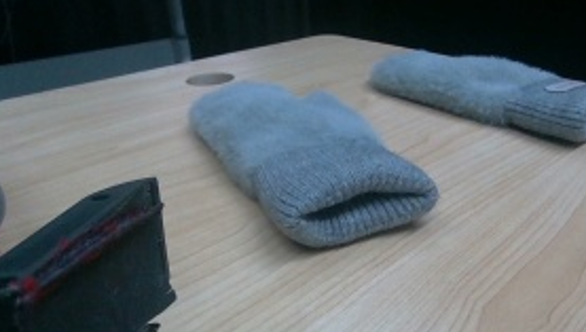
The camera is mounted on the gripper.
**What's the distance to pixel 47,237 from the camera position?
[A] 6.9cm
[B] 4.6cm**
[A]

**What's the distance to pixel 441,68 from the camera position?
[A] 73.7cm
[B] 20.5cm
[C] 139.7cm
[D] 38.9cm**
[D]

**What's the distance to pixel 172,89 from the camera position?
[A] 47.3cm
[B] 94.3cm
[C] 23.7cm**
[A]

